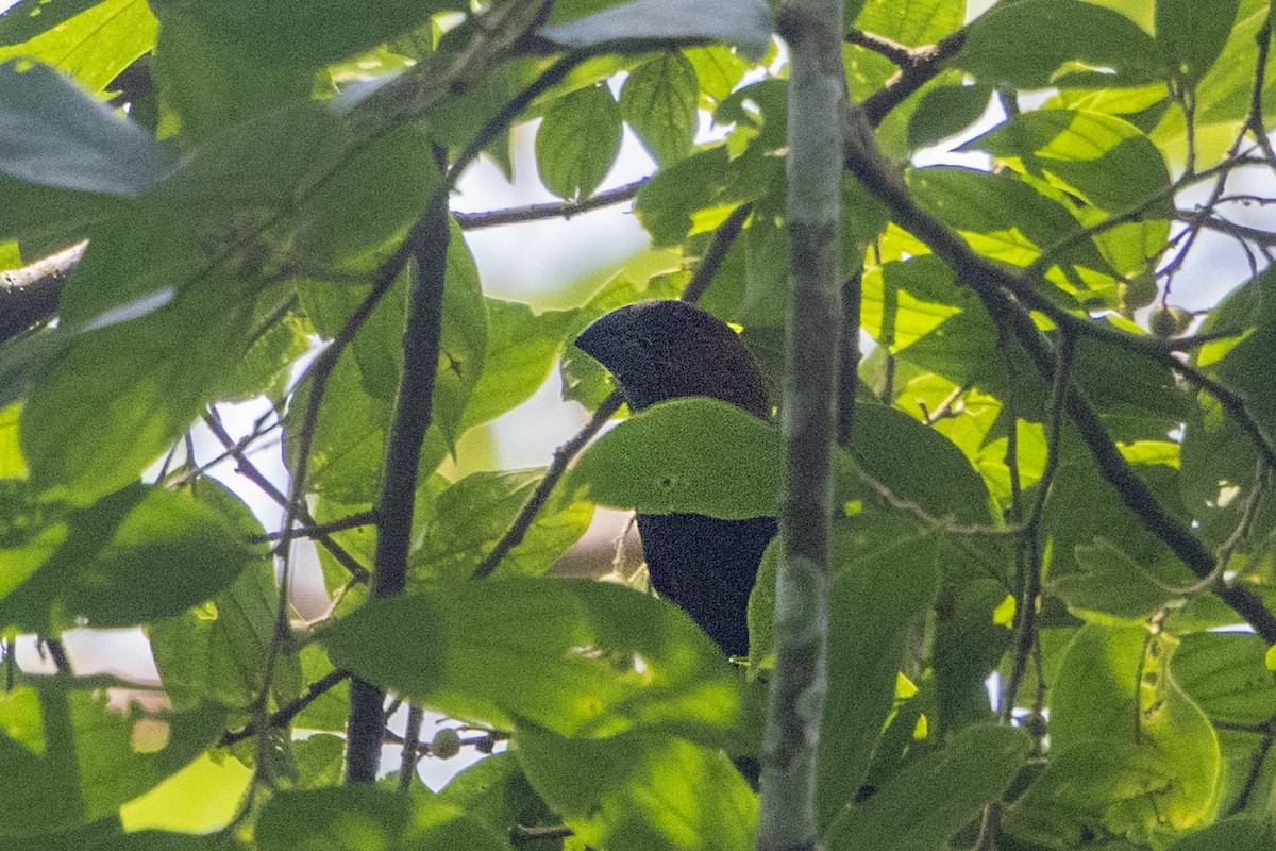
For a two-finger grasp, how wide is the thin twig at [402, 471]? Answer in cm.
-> 0.8 cm.
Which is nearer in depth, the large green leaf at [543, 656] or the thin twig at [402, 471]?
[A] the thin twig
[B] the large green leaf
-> [B]
